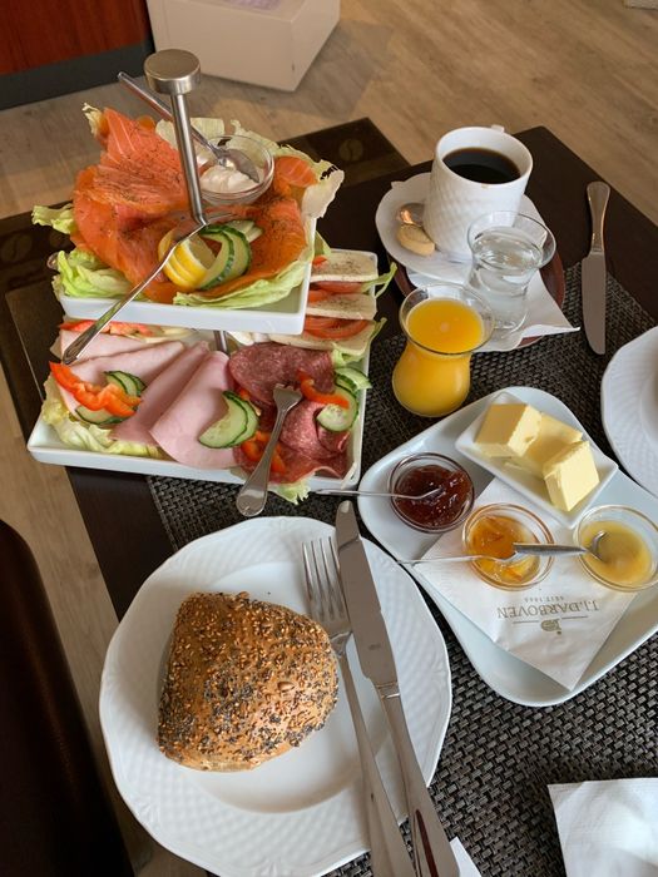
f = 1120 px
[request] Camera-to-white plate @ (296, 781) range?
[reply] About 64.6 cm.
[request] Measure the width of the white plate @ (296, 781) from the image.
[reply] Somewhere near 21.2 cm.
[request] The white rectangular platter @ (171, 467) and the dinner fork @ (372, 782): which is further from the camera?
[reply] It's the white rectangular platter.
